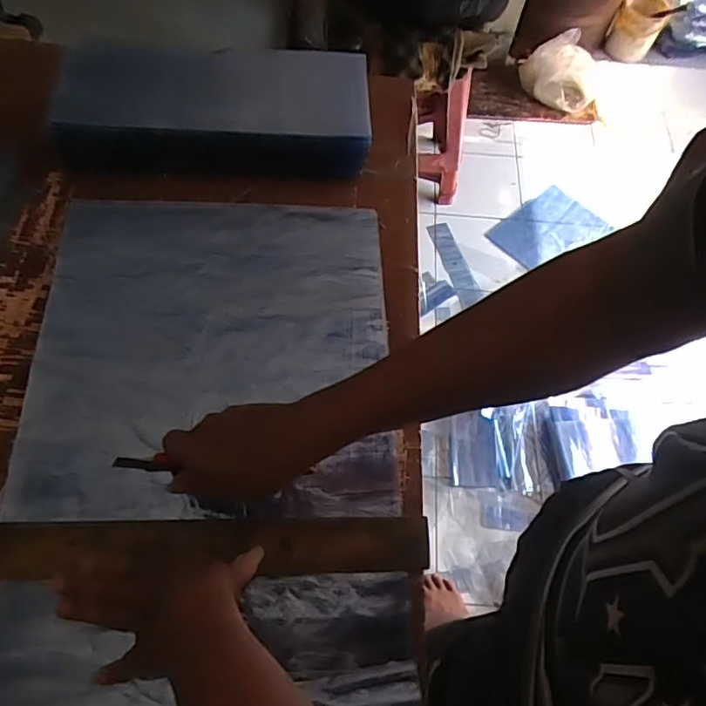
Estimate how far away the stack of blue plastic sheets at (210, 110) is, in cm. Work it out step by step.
Opposite edges: (49, 110), (371, 120)
Real size ≈ 41.0 cm
Size in the image = √((371 - 49)² + (120 - 110)²) = 322 px
Focal length ≈ 550 px
Depth = focal length × real size / size in the image = 550 × 41.0 / 322 = 70.0 cm
